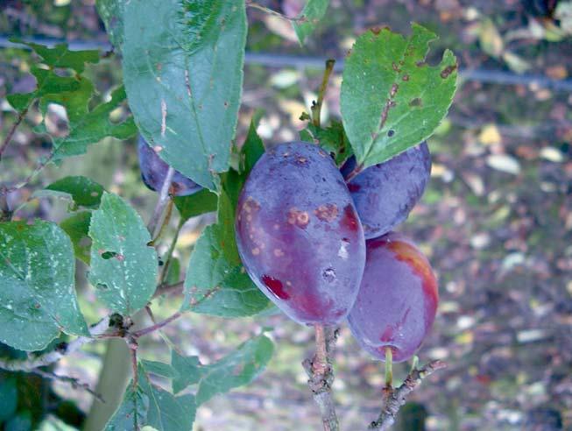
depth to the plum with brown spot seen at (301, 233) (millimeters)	254
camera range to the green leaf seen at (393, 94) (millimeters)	277
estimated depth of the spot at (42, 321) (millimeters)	271
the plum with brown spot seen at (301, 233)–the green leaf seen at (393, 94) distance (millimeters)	56
